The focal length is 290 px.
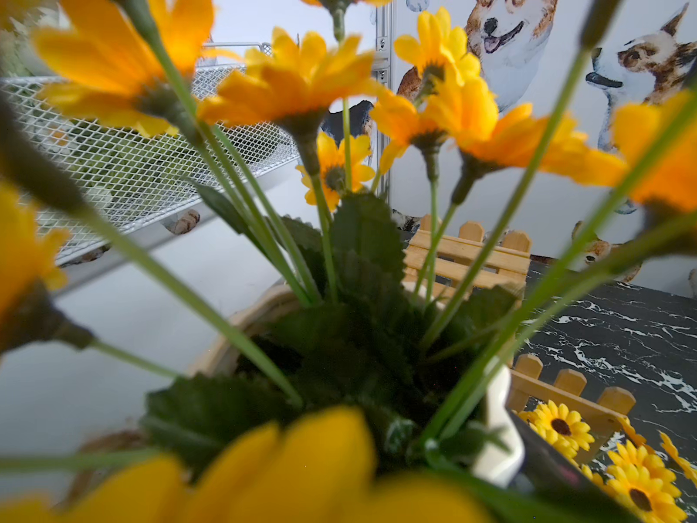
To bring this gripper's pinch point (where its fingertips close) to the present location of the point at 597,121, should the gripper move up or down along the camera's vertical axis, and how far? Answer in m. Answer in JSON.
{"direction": "up", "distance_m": 0.311}

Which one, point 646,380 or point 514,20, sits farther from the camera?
point 514,20

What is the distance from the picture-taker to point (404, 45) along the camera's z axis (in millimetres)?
107

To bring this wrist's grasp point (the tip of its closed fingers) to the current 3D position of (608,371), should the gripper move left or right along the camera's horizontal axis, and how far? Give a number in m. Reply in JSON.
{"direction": "right", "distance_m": 0.421}

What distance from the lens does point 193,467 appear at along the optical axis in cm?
7.2

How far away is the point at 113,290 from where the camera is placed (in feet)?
1.136

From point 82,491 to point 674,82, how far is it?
104.1 cm

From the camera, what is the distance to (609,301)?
23.69 inches

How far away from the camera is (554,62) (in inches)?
22.66

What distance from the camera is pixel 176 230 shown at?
396 mm

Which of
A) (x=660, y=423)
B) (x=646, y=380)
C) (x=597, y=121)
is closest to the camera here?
(x=660, y=423)

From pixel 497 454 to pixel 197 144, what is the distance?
0.104 m

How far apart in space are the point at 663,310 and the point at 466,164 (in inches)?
30.36

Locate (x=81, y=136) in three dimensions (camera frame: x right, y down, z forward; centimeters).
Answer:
(-18.2, -8.0, 19.6)

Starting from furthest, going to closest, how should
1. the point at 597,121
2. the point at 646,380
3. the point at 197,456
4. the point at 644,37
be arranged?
the point at 597,121
the point at 644,37
the point at 646,380
the point at 197,456

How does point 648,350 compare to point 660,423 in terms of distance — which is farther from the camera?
point 648,350

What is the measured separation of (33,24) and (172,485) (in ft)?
0.777

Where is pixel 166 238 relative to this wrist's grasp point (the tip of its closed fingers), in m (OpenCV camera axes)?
(-0.241, -0.078, 0.290)

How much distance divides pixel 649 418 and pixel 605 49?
0.584m

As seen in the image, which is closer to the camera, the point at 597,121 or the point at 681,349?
the point at 681,349

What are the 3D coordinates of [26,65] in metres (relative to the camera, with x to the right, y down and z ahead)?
(-0.182, -0.104, 0.161)

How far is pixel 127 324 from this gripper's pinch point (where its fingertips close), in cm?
38.9

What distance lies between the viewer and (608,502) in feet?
0.210

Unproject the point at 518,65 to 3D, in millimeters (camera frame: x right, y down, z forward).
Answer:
(355, -384, 605)

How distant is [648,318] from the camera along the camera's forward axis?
0.560 m

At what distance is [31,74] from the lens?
164 millimetres

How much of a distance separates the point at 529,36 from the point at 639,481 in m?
0.693
